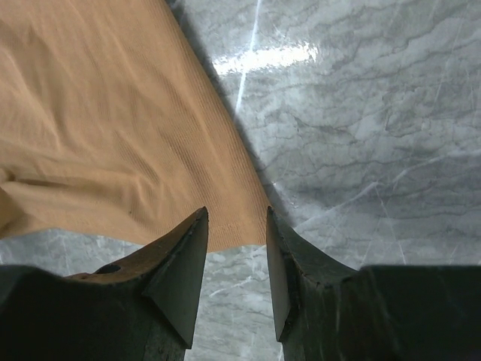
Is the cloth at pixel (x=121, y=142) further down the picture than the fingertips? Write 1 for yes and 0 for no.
0
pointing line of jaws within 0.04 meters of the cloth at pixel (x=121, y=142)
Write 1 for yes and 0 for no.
0
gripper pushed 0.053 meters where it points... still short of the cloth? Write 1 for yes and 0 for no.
1
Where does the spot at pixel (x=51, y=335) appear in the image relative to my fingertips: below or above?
below
